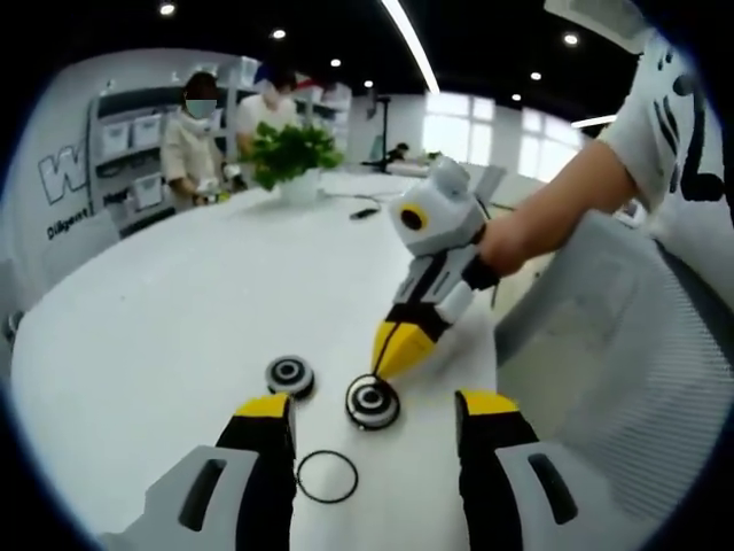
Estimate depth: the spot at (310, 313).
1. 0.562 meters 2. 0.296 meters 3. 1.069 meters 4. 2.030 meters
2.
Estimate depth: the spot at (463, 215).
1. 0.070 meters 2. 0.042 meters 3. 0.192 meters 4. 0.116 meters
3.
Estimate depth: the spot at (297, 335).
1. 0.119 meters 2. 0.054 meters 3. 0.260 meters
3.
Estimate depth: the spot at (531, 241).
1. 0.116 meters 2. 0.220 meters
2.
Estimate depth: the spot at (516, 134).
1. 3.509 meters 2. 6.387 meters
1.
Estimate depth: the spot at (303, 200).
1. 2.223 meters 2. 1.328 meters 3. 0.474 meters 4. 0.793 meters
4.
